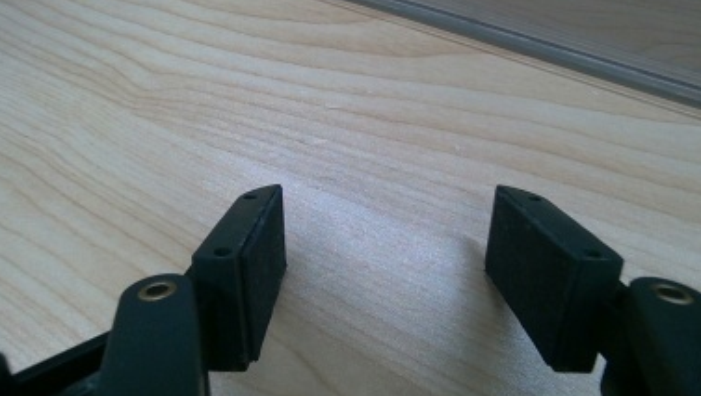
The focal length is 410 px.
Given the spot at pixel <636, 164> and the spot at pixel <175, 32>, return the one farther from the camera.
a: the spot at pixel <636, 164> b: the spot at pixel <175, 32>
b: the spot at pixel <175, 32>
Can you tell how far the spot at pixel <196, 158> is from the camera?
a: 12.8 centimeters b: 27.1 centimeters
a: 12.8 centimeters
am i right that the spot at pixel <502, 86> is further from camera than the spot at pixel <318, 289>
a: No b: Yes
b: Yes
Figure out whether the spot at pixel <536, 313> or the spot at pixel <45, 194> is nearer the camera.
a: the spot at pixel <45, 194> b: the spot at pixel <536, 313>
b: the spot at pixel <536, 313>
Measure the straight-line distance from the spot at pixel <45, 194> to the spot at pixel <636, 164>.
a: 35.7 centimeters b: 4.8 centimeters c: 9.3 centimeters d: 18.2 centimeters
d: 18.2 centimeters
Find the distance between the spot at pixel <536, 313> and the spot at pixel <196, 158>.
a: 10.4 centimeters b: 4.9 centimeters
a: 10.4 centimeters
